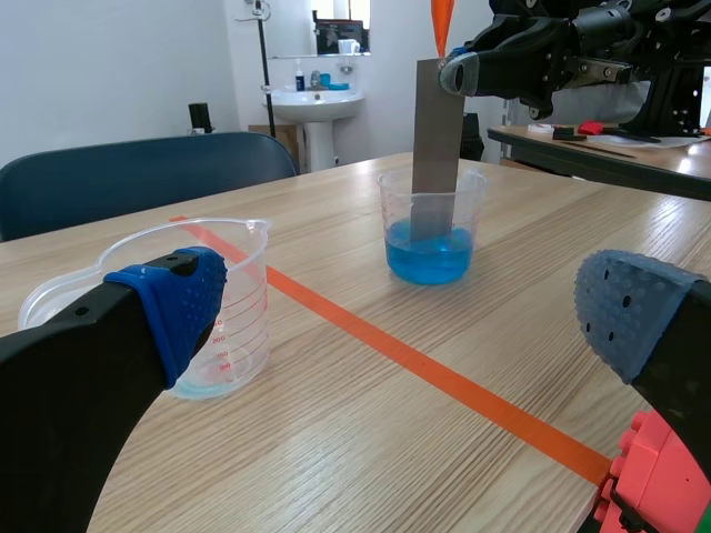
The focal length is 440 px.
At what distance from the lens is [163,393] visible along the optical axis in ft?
0.87

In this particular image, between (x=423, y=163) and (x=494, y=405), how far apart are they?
19.8 centimetres

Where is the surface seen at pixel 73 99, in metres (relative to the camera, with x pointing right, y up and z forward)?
(-1.242, 0.763, 1.880)

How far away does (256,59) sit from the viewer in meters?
2.50

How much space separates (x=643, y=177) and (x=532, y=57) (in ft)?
1.70

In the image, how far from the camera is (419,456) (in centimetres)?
22.0

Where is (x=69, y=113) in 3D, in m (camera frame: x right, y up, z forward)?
(-1.257, 0.698, 1.875)

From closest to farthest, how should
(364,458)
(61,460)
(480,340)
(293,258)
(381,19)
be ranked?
(61,460)
(364,458)
(480,340)
(293,258)
(381,19)

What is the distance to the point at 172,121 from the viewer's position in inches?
89.82

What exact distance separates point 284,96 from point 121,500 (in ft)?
8.16

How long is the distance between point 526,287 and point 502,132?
792 millimetres

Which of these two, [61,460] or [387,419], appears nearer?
[61,460]

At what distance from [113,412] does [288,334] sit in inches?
9.71

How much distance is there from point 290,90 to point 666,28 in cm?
246.4

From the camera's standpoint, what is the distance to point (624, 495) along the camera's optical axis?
0.17m

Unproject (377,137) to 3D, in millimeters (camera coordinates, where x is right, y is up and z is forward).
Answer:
(108, 830, 2637)

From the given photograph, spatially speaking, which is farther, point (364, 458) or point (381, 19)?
point (381, 19)

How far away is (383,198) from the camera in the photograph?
0.37 m

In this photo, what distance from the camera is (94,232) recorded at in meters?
0.52

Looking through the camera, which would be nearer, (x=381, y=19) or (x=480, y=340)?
(x=480, y=340)

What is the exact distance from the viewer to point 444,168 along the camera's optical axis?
357 millimetres

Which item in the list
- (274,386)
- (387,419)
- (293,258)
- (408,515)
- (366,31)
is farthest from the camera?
(366,31)

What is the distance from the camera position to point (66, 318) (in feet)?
0.23
